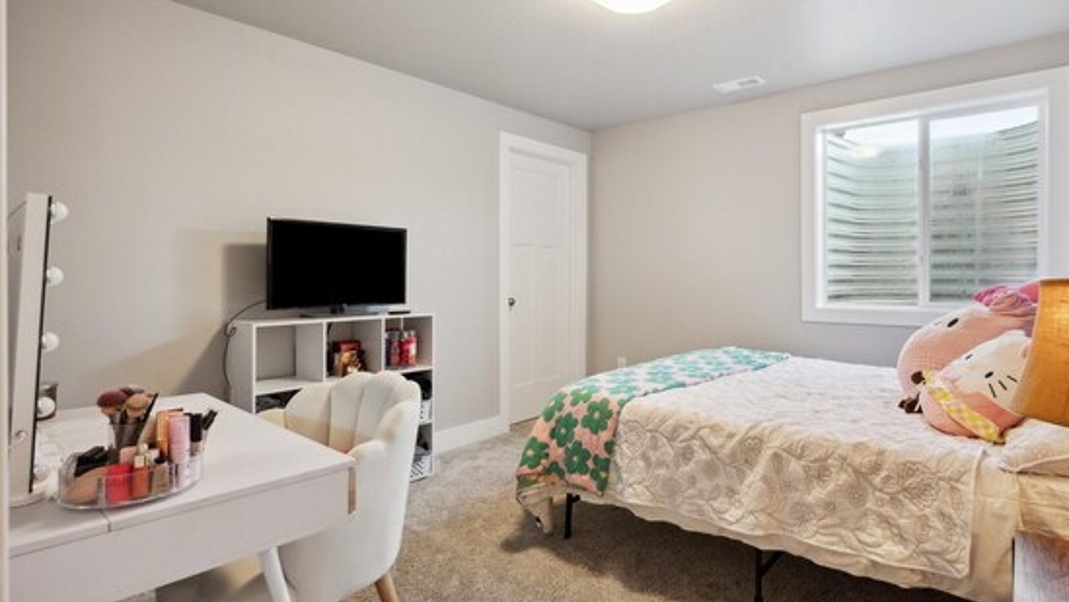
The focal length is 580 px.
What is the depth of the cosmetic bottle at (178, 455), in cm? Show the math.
Opposite edges: (177, 412), (179, 489)
Actual size ≈ 15.3 cm
Apparent size = √((179 − 177)² + (489 − 412)²) = 77 px
Depth = focal length × actual size / apparent size = 580 × 15.3 / 77 = 115.2 cm
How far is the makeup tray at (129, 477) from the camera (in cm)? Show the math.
Opposite edges: (60, 477), (200, 475)
Actual size ≈ 25.8 cm
Apparent size = √((200 − 60)² + (477 − 475)²) = 140 px
Depth = focal length × actual size / apparent size = 580 × 25.8 / 140 = 106.9 cm
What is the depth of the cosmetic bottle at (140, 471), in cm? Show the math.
Opposite edges: (140, 444), (139, 498)
Actual size ≈ 10.2 cm
Apparent size = √((140 − 139)² + (498 − 444)²) = 54 px
Depth = focal length × actual size / apparent size = 580 × 10.2 / 54 = 109.6 cm
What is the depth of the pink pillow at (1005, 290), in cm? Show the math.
Opposite edges: (974, 294), (1038, 291)
Actual size ≈ 25.8 cm
Apparent size = √((1038 − 974)² + (294 − 291)²) = 64 px
Depth = focal length × actual size / apparent size = 580 × 25.8 / 64 = 233.8 cm
